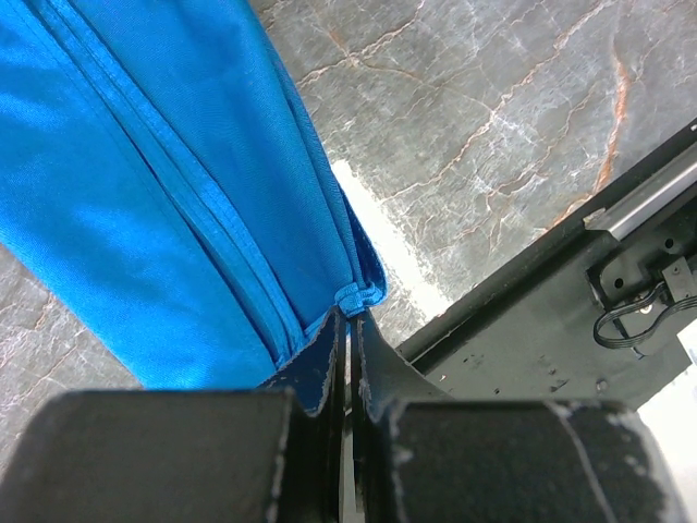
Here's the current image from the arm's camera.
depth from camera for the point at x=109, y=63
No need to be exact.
Approx. 7 inches
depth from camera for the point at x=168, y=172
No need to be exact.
Approx. 7 inches
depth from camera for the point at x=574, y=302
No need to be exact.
Approx. 10 inches
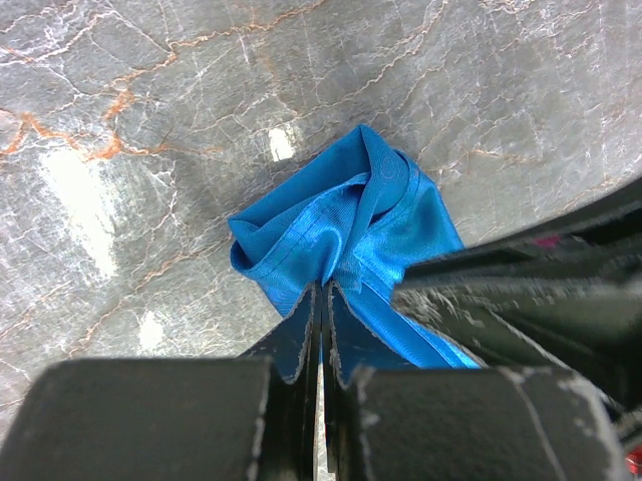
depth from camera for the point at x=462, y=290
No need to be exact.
Approx. 5 inches
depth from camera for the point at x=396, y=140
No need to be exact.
Approx. 7 inches
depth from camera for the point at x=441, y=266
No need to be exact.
Approx. 6 inches
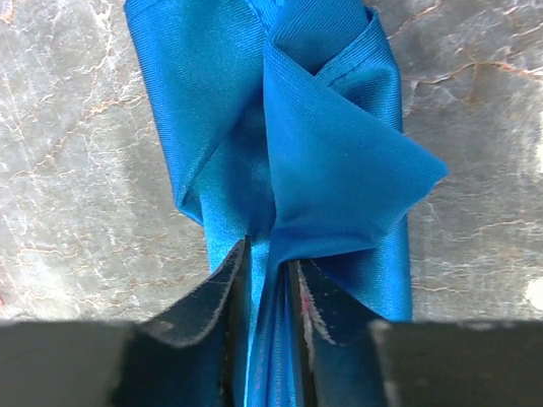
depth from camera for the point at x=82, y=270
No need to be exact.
Approx. 9 inches
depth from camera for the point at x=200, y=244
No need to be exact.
Approx. 7 inches
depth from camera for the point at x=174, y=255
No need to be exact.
Approx. 8 inches
